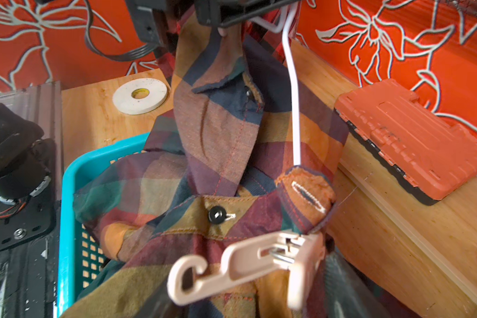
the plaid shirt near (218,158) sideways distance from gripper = 3.5 cm to the left.
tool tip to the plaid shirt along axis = 9.4 cm.
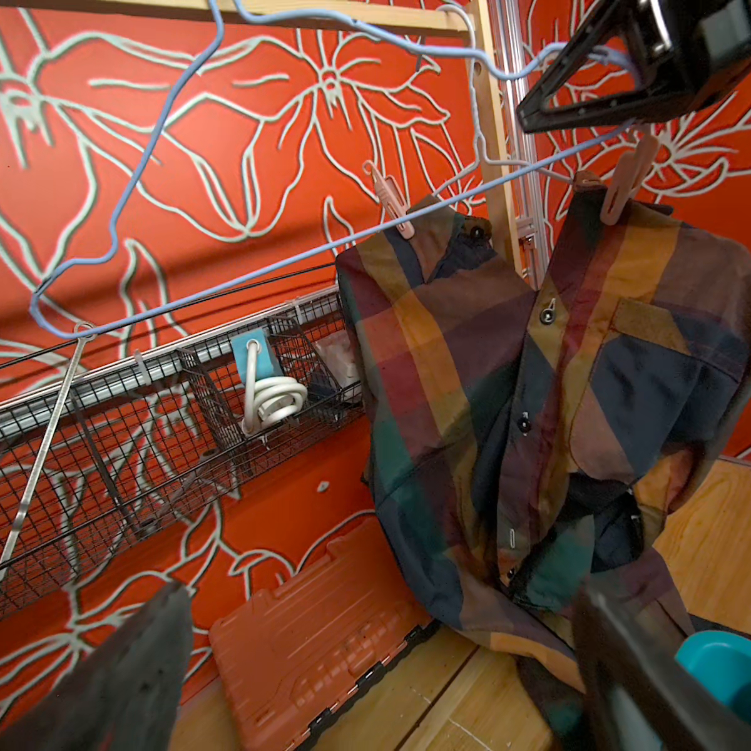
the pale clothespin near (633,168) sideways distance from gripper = 16.9 cm to the right.
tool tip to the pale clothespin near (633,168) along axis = 24.8 cm.
